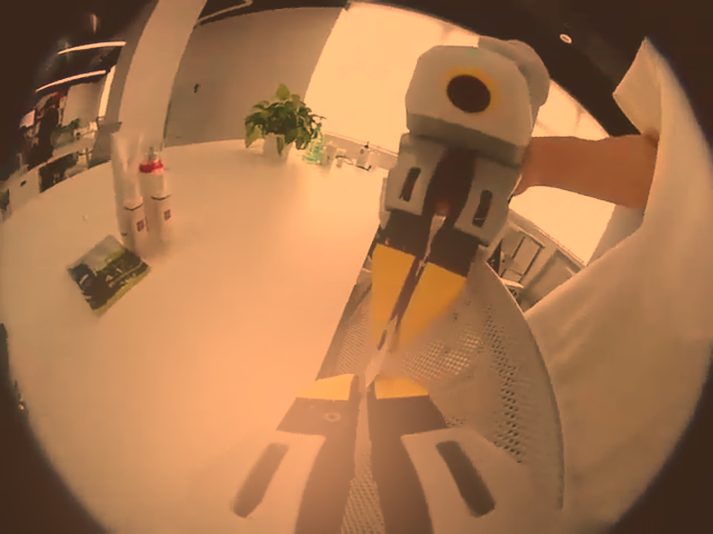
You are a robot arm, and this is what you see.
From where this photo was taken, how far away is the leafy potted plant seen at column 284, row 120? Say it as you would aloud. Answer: thirty-five inches
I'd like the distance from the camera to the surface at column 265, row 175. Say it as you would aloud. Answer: twenty-nine inches
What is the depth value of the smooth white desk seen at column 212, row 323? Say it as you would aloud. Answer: nine inches
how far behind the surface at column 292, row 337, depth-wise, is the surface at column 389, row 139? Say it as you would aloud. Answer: seventy-six inches
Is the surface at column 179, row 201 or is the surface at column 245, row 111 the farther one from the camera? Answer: the surface at column 245, row 111
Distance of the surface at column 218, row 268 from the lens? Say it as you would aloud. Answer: eleven inches
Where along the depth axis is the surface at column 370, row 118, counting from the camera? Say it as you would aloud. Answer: eighty-two inches
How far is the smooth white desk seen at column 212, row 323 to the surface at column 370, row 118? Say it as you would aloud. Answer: ninety-eight inches
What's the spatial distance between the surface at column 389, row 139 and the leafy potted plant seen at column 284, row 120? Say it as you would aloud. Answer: sixty-two inches
